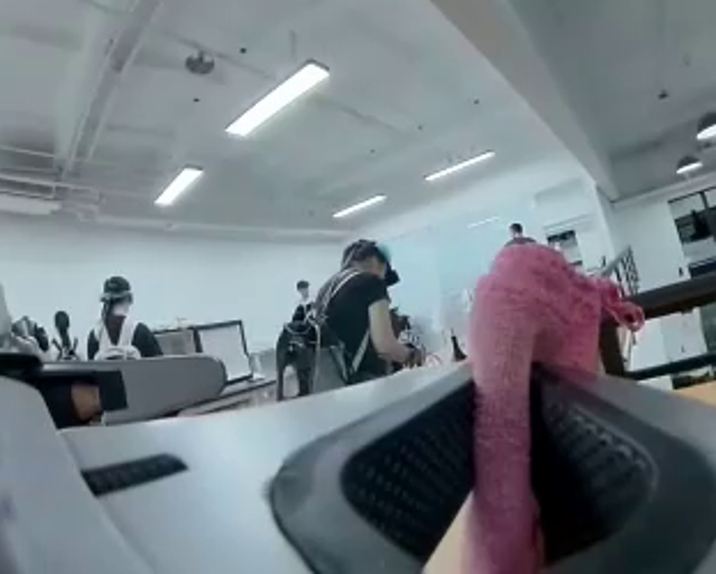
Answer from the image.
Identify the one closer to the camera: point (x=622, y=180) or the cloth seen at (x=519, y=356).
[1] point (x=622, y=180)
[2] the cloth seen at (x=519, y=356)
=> 2
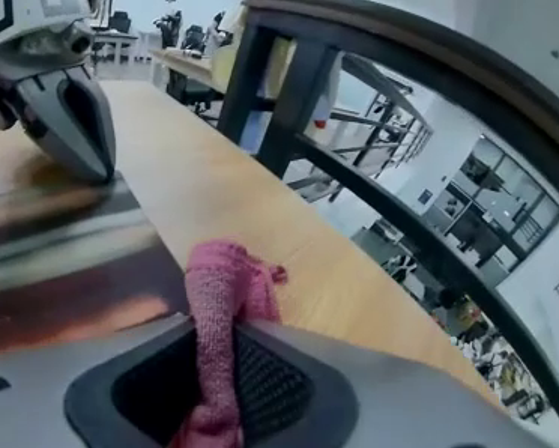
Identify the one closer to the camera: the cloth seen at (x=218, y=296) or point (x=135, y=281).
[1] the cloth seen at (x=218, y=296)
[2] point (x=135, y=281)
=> 1
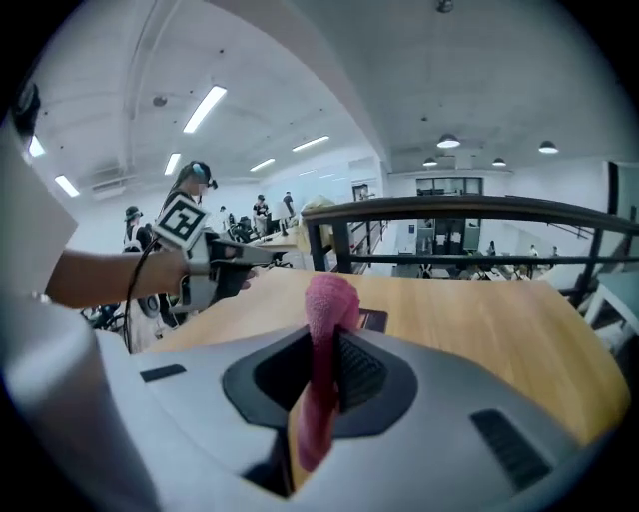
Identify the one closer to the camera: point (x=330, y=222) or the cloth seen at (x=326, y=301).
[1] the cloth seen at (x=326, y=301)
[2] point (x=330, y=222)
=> 1
